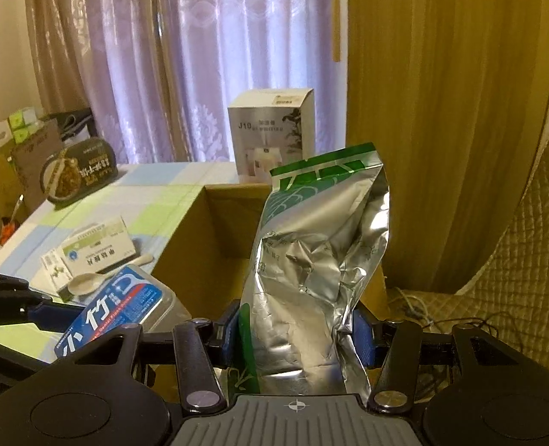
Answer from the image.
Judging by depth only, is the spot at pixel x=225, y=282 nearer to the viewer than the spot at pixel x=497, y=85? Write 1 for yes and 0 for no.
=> 1
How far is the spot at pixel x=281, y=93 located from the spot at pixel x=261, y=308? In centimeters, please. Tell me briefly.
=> ~51.3 cm
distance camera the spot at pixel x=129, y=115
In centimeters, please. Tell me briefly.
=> Approximately 157.8 cm.
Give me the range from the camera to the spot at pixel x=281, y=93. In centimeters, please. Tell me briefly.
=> The depth is 55.3 cm.
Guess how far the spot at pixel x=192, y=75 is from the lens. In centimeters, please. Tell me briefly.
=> 142.6 cm, roughly.
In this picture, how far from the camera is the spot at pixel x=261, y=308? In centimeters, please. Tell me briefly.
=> The camera is 11.6 cm from the spot at pixel x=261, y=308.
